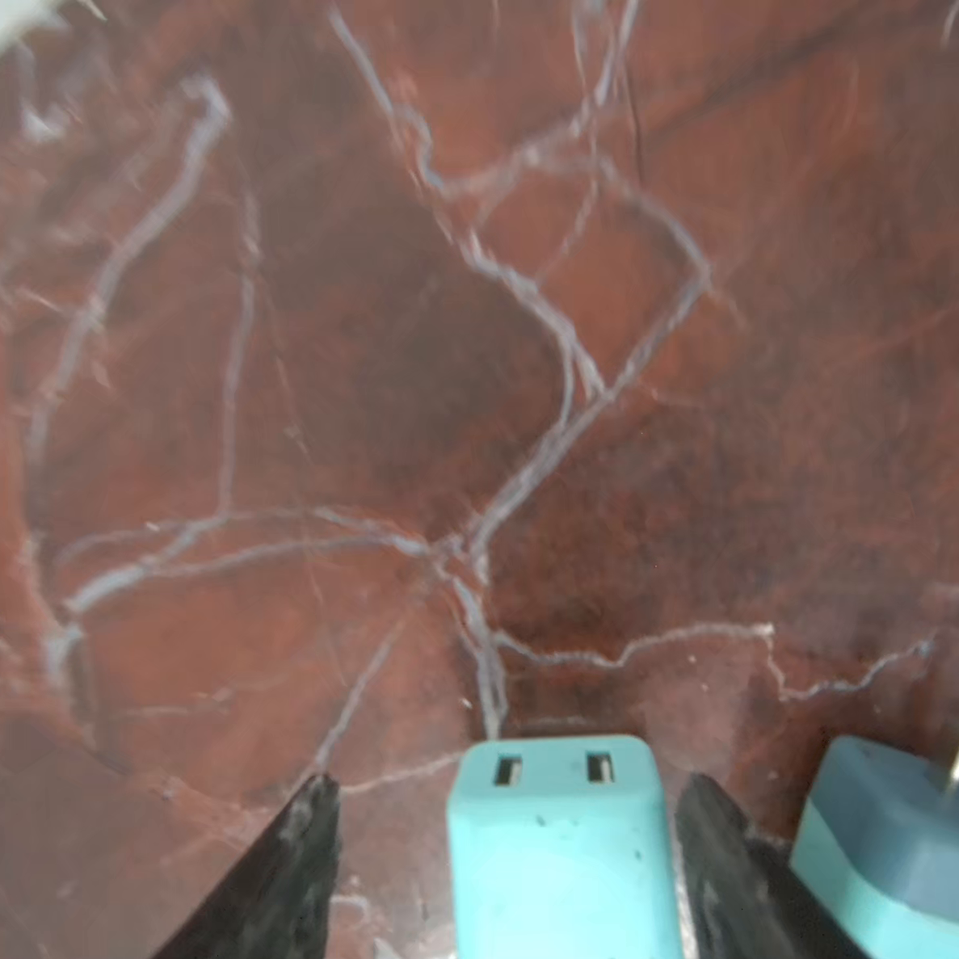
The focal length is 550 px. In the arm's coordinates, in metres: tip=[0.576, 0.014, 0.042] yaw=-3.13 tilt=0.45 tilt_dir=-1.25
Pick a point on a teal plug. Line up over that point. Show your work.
Teal plug: pixel (557, 809)
Where the gripper would land: (495, 800)
Gap right in the picture ≈ 0.011 m
Gap up in the picture ≈ 0.001 m
Picture right, in the arm's axes = (cos(yaw), sin(yaw)) = (cos(-3.13), sin(-3.13)) = (-1.000, -0.012)
Picture up, in the arm's axes = (-sin(yaw), cos(yaw)) = (0.012, -1.000)
Move = gap right · picture right + gap up · picture up = 0.011 · (-1.000, -0.012) + 0.001 · (0.012, -1.000) = (-0.011, -0.001) m
Goal = tip + move = (0.576, 0.014) + (-0.011, -0.001) = (0.565, 0.013) m
Length of the move = √((-0.011)² + (-0.001)²) = 0.011 m
Lined up before moving (within 0.02 m)? 0.011 < 0.02, so yes
